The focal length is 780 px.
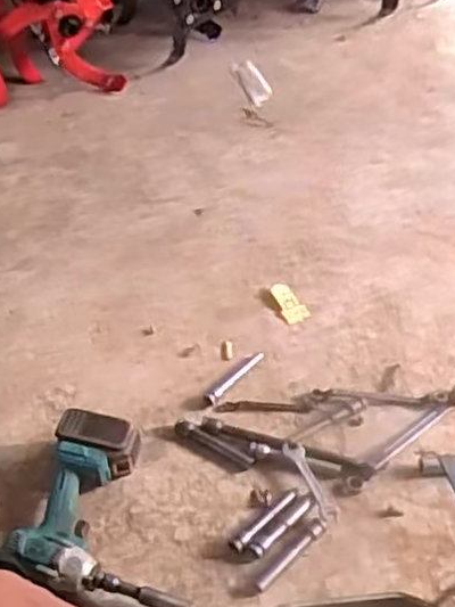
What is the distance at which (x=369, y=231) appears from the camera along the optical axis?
1444 millimetres

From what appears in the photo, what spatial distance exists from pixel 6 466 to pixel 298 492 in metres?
0.44

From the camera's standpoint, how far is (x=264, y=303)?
1.35 metres

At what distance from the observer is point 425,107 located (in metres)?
1.66

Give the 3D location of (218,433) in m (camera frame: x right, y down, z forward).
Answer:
(-0.013, 0.195, 1.160)

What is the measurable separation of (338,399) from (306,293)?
23.3cm

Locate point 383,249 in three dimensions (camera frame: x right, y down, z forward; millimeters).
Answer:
(267, -87, 1410)

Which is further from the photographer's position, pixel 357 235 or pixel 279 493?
pixel 357 235

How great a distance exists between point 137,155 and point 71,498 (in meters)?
0.81

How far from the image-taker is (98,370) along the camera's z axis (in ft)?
4.12

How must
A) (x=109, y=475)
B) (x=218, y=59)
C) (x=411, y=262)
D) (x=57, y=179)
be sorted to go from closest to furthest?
(x=109, y=475) < (x=411, y=262) < (x=57, y=179) < (x=218, y=59)

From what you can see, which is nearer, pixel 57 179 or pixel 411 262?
pixel 411 262

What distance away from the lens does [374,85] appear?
171.6cm

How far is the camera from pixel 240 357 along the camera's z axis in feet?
4.19

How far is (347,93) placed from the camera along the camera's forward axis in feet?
5.56

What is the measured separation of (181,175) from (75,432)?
0.66m

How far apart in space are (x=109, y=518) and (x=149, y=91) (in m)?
1.03

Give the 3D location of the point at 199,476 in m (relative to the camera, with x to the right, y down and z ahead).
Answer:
(-0.041, 0.254, 1.125)

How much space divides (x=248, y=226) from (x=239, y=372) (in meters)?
0.34

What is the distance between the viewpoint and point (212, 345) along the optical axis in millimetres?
1295

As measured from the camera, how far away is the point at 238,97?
1.72 meters

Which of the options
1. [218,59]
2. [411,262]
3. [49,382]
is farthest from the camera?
[218,59]

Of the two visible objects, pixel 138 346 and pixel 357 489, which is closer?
pixel 357 489
